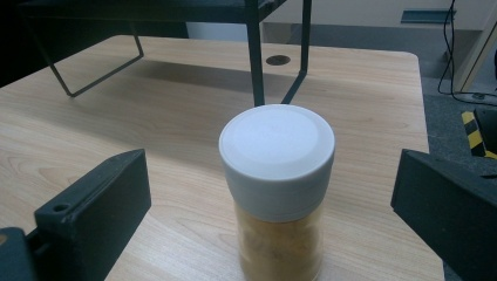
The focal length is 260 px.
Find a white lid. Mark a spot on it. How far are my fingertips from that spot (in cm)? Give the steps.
Where the fingertips would meet: at (268, 155), depth ≈ 11.2 cm
White lid: at (277, 139), depth ≈ 16.9 cm
Ahead = object depth - fingertip depth = 16.9 - 11.2 = 5.7 cm
Right of the fingertips ≈ 1.0 cm
Down from the fingertips ≈ -0.7 cm
Straight-line distance = sqrt(ahead^2 + right^2 + down^2) = sqrt(5.7^2 + 1.0^2 + (-0.7)^2) = 5.8 cm
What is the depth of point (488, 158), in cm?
116.2
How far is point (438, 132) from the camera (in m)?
1.320
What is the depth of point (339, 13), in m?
1.510
